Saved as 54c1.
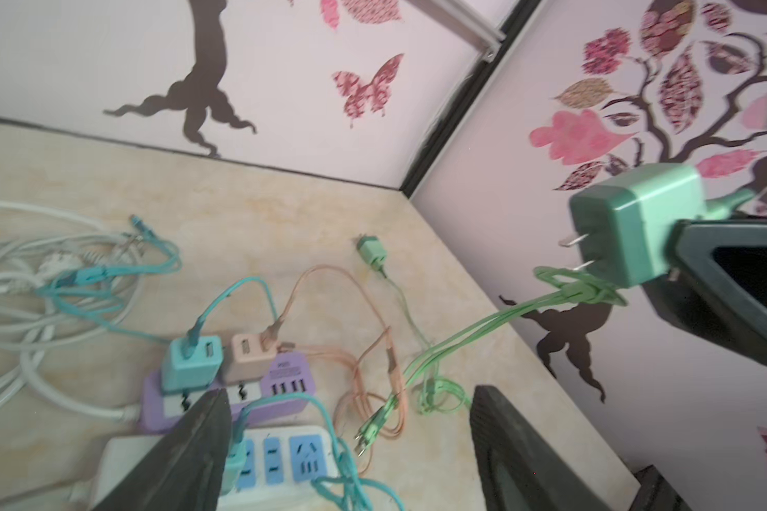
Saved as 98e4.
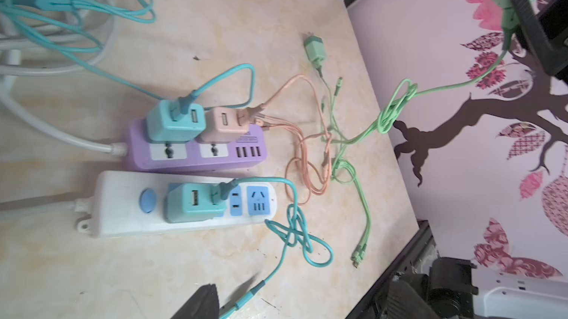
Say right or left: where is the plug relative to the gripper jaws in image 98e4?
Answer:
left
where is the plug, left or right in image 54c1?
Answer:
left
